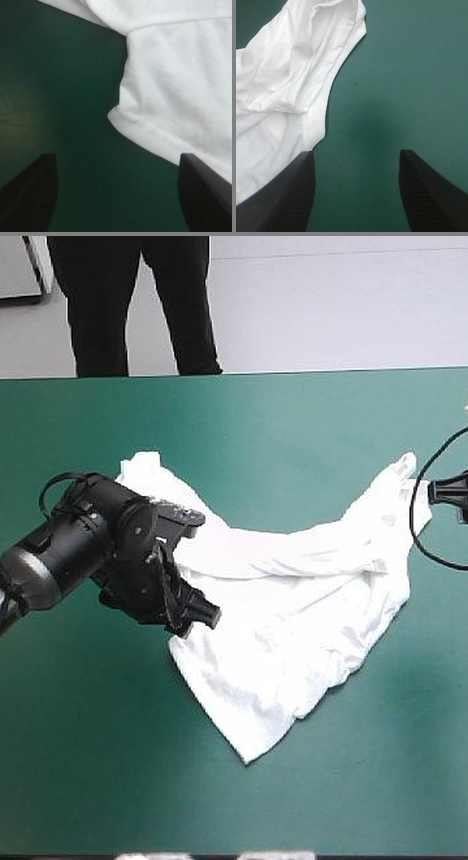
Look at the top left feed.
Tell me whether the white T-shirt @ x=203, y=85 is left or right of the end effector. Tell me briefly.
Right, that's it.
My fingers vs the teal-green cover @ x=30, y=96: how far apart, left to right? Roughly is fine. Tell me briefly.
Looks like 7 cm to the left.
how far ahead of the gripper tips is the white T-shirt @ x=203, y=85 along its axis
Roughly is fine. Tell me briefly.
I'd say 9 cm.
